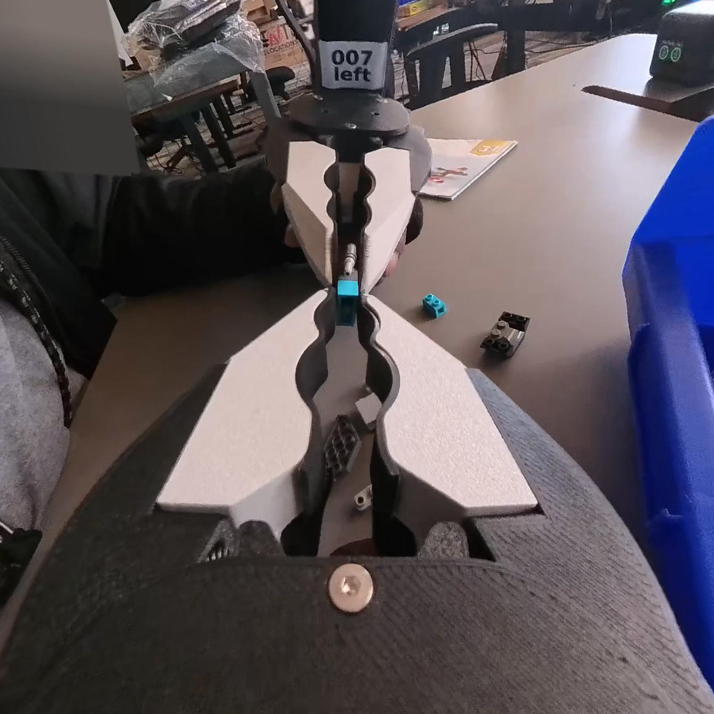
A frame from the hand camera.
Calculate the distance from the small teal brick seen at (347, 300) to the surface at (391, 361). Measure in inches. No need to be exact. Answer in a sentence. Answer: The direct distance between the small teal brick seen at (347, 300) and the surface at (391, 361) works out to 2 in.
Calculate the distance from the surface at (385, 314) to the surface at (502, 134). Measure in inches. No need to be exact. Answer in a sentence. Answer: The direct distance between the surface at (385, 314) and the surface at (502, 134) works out to 17 in.
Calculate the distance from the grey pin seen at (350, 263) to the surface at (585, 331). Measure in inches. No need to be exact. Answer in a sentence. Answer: The direct distance between the grey pin seen at (350, 263) and the surface at (585, 331) works out to 6 in.
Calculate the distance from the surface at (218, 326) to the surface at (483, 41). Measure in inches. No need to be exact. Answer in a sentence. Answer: The direct distance between the surface at (218, 326) and the surface at (483, 41) works out to 165 in.
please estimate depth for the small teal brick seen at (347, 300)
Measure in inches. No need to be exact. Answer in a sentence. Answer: In this image, the depth of the small teal brick seen at (347, 300) is roughly 6 in.
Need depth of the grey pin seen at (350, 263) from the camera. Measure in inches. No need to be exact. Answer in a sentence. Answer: The grey pin seen at (350, 263) sits 6 in from the camera.
